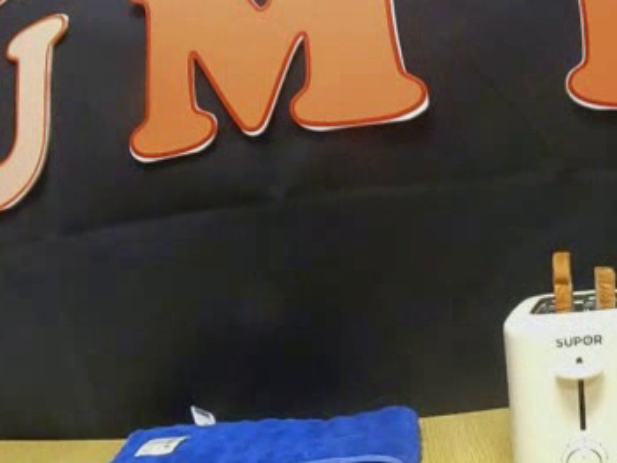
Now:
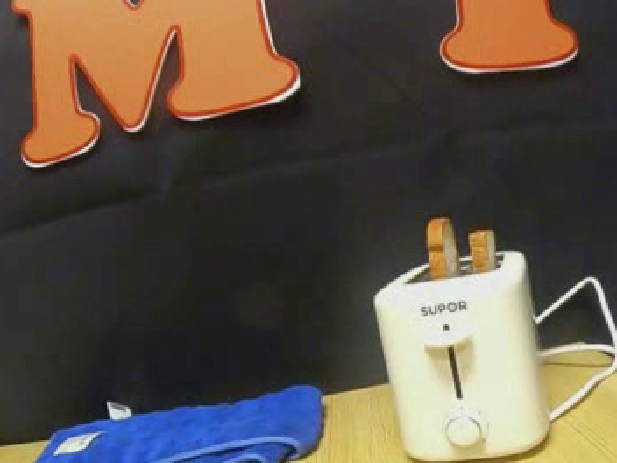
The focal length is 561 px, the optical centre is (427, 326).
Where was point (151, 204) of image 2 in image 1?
[264, 211]
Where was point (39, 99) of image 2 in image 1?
[153, 92]
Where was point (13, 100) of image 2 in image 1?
[124, 91]
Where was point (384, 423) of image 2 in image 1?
[488, 449]
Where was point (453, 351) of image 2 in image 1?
[582, 383]
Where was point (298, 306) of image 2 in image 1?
[404, 326]
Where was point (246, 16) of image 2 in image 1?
[376, 30]
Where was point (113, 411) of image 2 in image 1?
[196, 416]
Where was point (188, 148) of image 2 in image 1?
[306, 157]
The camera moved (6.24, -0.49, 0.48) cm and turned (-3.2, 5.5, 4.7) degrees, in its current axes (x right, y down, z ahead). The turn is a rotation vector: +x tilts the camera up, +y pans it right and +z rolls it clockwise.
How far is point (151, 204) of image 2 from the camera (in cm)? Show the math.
Same point in image 1: (264, 211)
Lens distortion: too large to triangulate
Depth by eye ≈ 60.2 cm
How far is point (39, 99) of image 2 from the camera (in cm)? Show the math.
Same point in image 1: (153, 92)
Lens distortion: too large to triangulate
Depth by eye ≈ 53.4 cm
